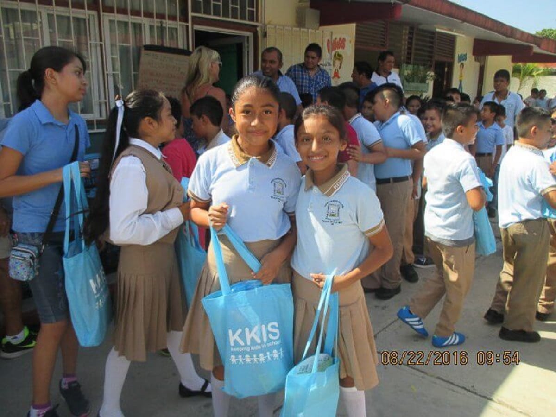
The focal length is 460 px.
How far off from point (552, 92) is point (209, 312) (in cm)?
2673

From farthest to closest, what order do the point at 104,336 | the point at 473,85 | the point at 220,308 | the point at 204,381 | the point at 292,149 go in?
the point at 473,85, the point at 292,149, the point at 204,381, the point at 104,336, the point at 220,308

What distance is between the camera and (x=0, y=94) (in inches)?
140

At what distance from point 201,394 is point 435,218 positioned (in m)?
1.74

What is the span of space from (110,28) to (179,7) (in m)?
0.83

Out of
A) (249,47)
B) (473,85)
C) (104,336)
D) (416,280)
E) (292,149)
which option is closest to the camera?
(104,336)

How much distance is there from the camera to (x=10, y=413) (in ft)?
7.64

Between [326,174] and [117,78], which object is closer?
[326,174]

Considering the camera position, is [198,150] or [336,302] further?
[198,150]

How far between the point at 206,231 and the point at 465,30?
817 cm

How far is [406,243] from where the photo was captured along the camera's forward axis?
13.9ft

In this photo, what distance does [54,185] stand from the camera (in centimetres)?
208

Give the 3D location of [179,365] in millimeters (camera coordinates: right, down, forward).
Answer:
(-517, 823, 2391)

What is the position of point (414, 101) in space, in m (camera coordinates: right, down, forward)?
(1.60, -1.25, 5.37)

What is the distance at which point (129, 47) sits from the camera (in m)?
4.37

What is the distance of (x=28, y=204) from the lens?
2.06 metres

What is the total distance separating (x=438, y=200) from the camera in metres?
2.85

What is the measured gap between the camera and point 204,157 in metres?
1.87

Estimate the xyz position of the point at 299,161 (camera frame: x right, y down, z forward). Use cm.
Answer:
(13, -29, 277)

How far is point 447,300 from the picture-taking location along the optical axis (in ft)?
9.47

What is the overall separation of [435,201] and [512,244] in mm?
671

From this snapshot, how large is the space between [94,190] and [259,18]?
12.6ft
